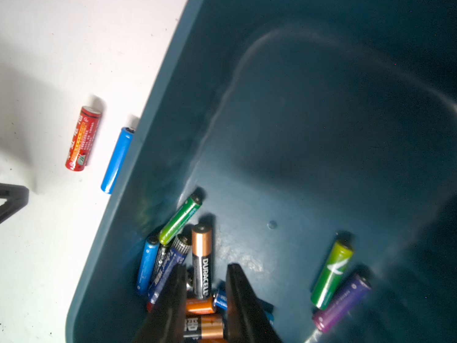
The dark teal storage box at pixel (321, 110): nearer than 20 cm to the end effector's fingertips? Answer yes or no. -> Yes.
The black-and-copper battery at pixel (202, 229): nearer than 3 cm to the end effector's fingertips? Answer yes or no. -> No.
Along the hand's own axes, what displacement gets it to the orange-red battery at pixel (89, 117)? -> 8.5 cm left / 4.4 cm up / 8.8 cm forward.
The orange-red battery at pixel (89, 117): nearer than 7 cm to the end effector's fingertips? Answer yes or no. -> No.
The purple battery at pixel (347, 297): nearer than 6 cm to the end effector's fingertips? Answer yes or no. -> No.
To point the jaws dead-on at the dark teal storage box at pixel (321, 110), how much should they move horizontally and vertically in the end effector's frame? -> 7.0 cm right / 5.6 cm up.
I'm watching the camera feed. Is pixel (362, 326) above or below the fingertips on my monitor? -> Below.
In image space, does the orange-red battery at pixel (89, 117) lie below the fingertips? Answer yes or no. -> No.
